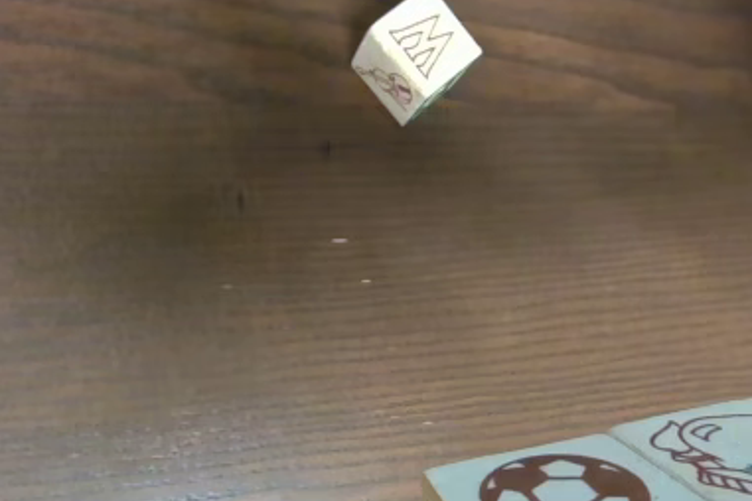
Prompt: Looking at the X-printed block at 419,50, how wide is it? Give it in mm.
Response: 38 millimeters.

Prompt: Estimate the camera's range to the X-printed block at 419,50. Give it in mm.
Response: 217 millimeters.

